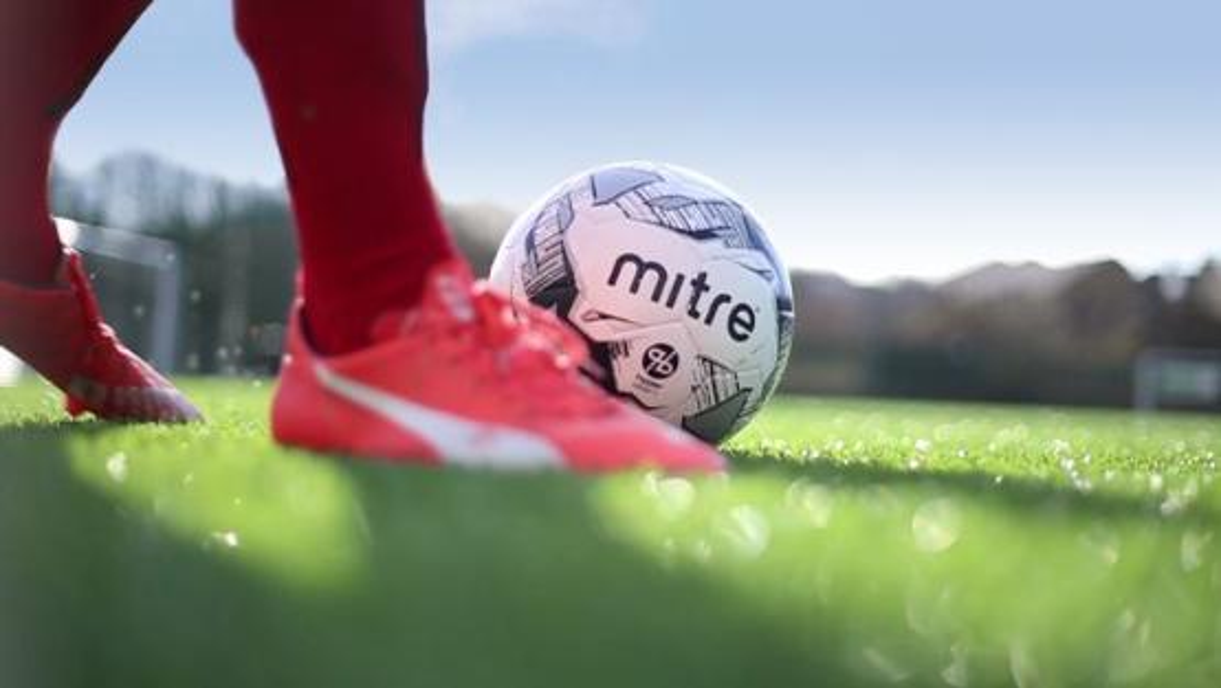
- The soccer ball at (x=658, y=291) — depth? Roughly is fine. Answer in a sentence.
- The range from the camera to the soccer ball at (x=658, y=291) is 1.5 meters.
- 0.6 meters of clearance, enough for the soccer ball at (x=658, y=291)? Write 1 for yes and 0 for no.
- 1
- Hey, how wide's the red soccer cleat at (x=471, y=394)? Roughly is fine. Answer in a sentence.
- In reality, the red soccer cleat at (x=471, y=394) is 0.1 meters wide.
